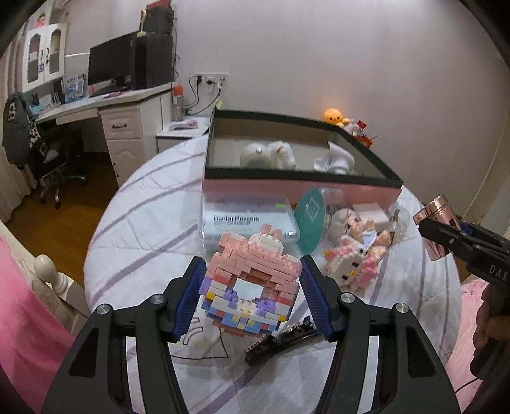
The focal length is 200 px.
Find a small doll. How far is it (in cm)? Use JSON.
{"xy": [357, 226], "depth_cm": 18.0}
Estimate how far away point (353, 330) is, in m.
0.054
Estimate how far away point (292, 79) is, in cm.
111.2
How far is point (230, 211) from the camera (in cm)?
17.5
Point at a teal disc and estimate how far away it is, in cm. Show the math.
Position in the image: (311, 220)
Edge pixels: (308, 190), (313, 250)
Apparent span = √((313 - 308)² + (250 - 190)²) = 60 px
Physical span ≈ 5.6 cm
Distance from the camera = focal length × physical span / apparent span = 200 × 5.6 / 60 = 18.7 cm
